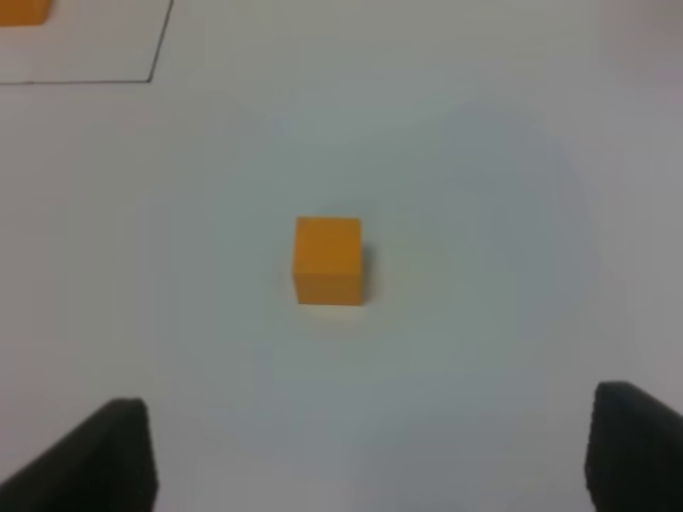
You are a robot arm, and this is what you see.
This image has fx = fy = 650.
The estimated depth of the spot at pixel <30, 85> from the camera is 0.52 metres.
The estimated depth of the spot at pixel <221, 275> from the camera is 0.42 metres.
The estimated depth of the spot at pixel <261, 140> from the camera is 0.48 metres.
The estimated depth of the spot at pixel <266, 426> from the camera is 0.36 metres.
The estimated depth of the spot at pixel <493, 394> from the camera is 0.37 metres.
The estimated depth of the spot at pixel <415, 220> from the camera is 0.44 metres.
